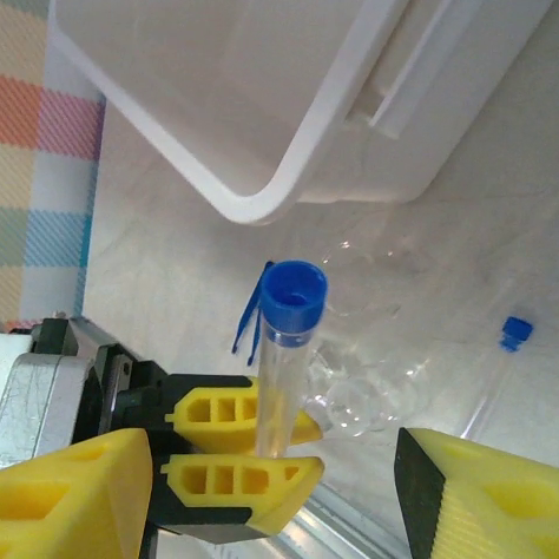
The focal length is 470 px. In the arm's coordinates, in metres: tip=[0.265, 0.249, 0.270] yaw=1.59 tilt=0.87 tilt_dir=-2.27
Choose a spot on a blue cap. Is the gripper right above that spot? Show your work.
Blue cap: at (293, 302)
Spot straight below the gripper: (548, 352)
Error right in the picture ≈ -0.006 m
Error up in the picture ≈ 0.030 m
Picture right, in the arm's axes = (cos(yaw), sin(yaw)) = (cos(1.59), sin(1.59)) = (-0.019, 1.000)
Picture up, in the arm's axes = (-sin(yaw), cos(yaw)) = (-1.000, -0.019)
Move = error right * picture right + error up * picture up = -0.006 * (-0.019, 1.000) + 0.030 * (-1.000, -0.019) = (-0.030, -0.007) m
Target = tip + move = (0.265, 0.249) + (-0.030, -0.007) = (0.235, 0.242) m
Distance to move = sqrt((-0.030)^2 + (-0.007)^2) = 0.031 m
Lined up (within 0.02 m)? 0.031 >= 0.02, so no
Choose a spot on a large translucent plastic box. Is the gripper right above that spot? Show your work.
Large translucent plastic box: at (284, 99)
Spot straight below the gripper: (548, 352)
Error right in the picture ≈ -0.202 m
Error up in the picture ≈ 0.223 m
Picture right, in the arm's axes = (cos(yaw), sin(yaw)) = (cos(1.59), sin(1.59)) = (-0.019, 1.000)
Picture up, in the arm's axes = (-sin(yaw), cos(yaw)) = (-1.000, -0.019)
Move = error right * picture right + error up * picture up = -0.202 * (-0.019, 1.000) + 0.223 * (-1.000, -0.019) = (-0.219, -0.206) m
Target = tip + move = (0.265, 0.249) + (-0.219, -0.206) = (0.046, 0.043) m
Distance to move = sqrt((-0.219)^2 + (-0.206)^2) = 0.301 m
Lined up (within 0.02 m)? 0.301 >= 0.02, so no
